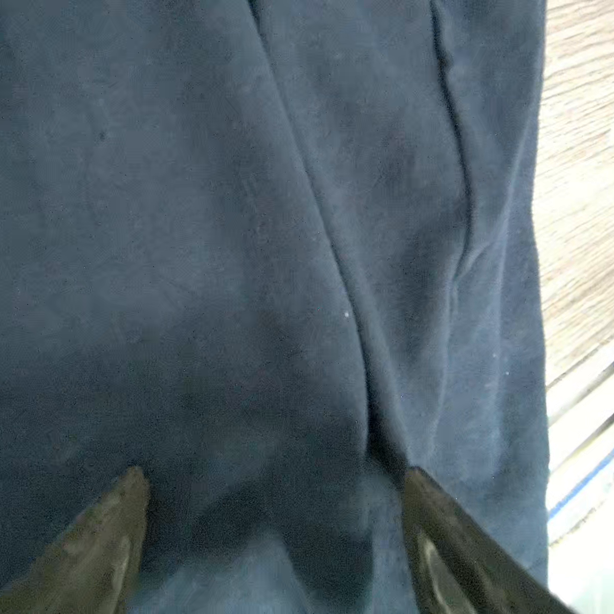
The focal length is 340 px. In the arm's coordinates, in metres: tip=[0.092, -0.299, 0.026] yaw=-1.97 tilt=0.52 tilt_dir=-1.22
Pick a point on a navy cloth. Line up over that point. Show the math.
Navy cloth: pixel (138, 239)
Spot straight below the gripper: (247, 474)
Error right in the picture ~ -0.028 m
Error up in the picture ~ 0.065 m
Picture right, in the arm's axes = (cos(yaw), sin(yaw)) = (cos(-1.97), sin(-1.97)) = (-0.389, -0.921)
Picture up, in the arm's axes = (-sin(yaw), cos(yaw)) = (0.921, -0.389)
Move = error right * picture right + error up * picture up = -0.028 * (-0.389, -0.921) + 0.065 * (0.921, -0.389) = (0.071, 0.001) m
Goal = tip + move = (0.092, -0.299) + (0.071, 0.001) = (0.163, -0.298) m
Distance to move = sqrt(0.071**2 + 0.001**2) = 0.071 m
Lined up before moving (within 0.02 m)? 0.071 >= 0.02, so no
